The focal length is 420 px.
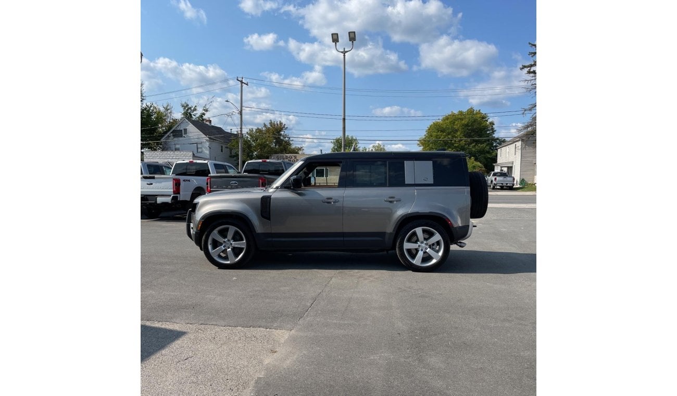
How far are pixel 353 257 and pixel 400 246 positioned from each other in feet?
4.80

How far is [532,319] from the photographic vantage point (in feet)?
14.6

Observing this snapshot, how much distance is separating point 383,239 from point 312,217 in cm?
115

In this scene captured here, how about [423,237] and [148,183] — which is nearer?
[423,237]

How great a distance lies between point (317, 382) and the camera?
3.10m

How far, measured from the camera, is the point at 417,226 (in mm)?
6527

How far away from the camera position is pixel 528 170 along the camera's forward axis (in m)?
49.9

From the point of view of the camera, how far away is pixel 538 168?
90.8 inches

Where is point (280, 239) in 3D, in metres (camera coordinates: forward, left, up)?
(6.64, 0.90, -0.66)

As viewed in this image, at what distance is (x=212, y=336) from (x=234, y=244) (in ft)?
9.32

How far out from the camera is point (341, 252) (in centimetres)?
797

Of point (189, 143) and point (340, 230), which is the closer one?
point (340, 230)

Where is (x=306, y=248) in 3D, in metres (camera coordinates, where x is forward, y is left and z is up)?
(6.66, 0.50, -0.79)

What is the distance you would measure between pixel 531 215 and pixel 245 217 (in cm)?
1228

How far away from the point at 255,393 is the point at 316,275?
340 cm

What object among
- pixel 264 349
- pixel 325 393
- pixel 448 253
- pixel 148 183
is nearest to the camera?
pixel 325 393

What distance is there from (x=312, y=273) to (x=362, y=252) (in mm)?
1297

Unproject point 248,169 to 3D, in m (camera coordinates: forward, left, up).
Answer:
(16.88, 3.59, 1.15)

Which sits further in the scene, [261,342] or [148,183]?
[148,183]

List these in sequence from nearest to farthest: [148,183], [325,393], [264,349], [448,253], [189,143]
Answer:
[325,393]
[264,349]
[448,253]
[148,183]
[189,143]

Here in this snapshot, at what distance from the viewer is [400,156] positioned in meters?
6.68

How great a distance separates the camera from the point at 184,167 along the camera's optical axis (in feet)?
52.7

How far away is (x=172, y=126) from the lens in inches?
2628
